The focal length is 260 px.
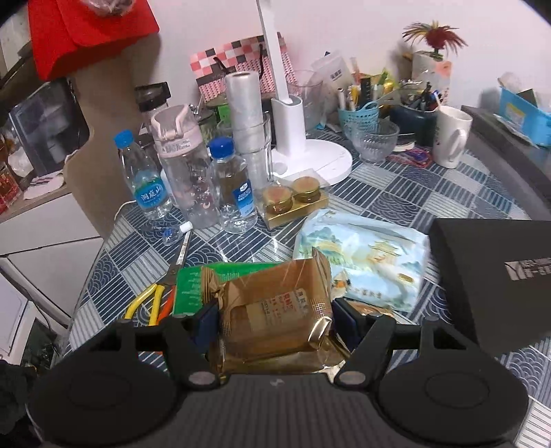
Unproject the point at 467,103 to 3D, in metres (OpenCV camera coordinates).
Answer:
(0.654, -0.471, 0.599)

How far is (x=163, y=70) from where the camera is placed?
57.2cm

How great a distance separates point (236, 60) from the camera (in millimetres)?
489

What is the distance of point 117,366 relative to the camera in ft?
0.19

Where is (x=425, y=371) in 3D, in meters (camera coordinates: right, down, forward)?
(0.042, 0.036, 0.057)

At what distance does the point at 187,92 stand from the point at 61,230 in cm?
52.3

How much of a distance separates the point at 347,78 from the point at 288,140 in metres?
0.20

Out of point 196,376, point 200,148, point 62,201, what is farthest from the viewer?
point 62,201

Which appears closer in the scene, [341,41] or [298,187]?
[298,187]

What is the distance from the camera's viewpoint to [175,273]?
1.099ft

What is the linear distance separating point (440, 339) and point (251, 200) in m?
0.32

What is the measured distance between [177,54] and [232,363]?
76.7cm

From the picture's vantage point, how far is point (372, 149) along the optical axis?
457mm

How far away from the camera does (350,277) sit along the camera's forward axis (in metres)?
0.27

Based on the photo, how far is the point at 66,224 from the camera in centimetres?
47.4

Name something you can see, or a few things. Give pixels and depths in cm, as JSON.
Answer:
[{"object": "green packet", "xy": [193, 286], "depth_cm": 24.7}, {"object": "table", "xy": [430, 193], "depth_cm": 40.4}, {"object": "small gold candy", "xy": [319, 331], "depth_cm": 11.3}, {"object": "patterned tissue pack", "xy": [365, 262], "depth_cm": 26.6}]

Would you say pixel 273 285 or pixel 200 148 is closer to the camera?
pixel 273 285

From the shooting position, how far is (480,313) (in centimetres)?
20.9
